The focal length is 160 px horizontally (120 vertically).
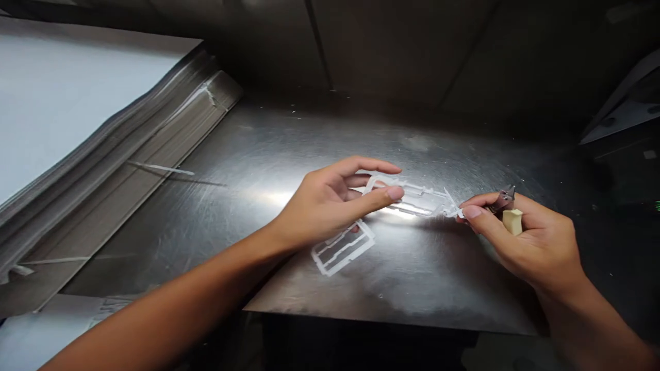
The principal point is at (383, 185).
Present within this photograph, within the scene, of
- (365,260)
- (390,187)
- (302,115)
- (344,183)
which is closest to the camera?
(390,187)

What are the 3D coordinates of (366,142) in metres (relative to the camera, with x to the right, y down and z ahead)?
(-0.034, -0.113, 0.324)

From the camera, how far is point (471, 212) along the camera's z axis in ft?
0.557

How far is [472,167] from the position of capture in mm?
326

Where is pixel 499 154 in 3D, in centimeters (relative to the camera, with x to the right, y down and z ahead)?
(24.7, -8.6, 34.9)

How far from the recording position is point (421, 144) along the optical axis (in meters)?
0.338

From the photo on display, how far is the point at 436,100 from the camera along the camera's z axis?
375 mm

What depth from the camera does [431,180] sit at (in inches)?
11.84

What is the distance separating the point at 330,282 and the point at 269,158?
28.2 centimetres

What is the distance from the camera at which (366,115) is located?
1.163ft

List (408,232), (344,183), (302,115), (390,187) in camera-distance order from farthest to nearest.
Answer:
(302,115), (408,232), (344,183), (390,187)

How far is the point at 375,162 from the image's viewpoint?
0.162 metres

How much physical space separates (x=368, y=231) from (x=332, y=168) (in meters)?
0.086

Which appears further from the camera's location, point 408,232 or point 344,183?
point 408,232

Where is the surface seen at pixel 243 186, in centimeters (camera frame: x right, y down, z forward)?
(-22.8, 0.3, 26.8)

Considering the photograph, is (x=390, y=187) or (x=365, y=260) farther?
(x=365, y=260)

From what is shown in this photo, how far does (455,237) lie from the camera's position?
0.263m

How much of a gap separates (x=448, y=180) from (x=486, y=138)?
0.575 feet

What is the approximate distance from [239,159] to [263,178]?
0.070 m

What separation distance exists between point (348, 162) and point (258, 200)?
0.674 feet

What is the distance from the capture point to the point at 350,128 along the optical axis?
1.107ft

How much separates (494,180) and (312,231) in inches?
13.22
